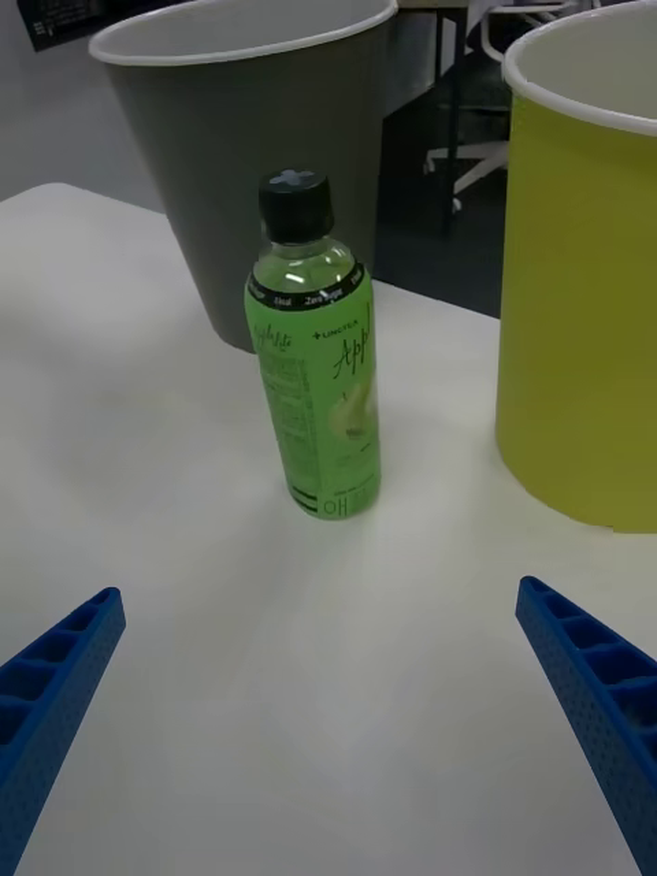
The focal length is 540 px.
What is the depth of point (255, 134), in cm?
33.1
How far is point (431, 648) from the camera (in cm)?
28.8
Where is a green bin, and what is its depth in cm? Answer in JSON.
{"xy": [582, 289], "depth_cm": 23.3}
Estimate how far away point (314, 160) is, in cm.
35.4
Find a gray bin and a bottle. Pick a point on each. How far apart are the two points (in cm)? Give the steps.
Gray bin: at (247, 166), depth ~ 34.7 cm
Bottle: at (319, 398), depth ~ 27.0 cm
Offset across the image ~ 16.5 cm
Depth offset = 34.7 - 27.0 = 7.7 cm
Total distance = sqrt(offset across the image**2 + depth offset**2) = sqrt(16.5**2 + 7.7**2) = 18.2 cm
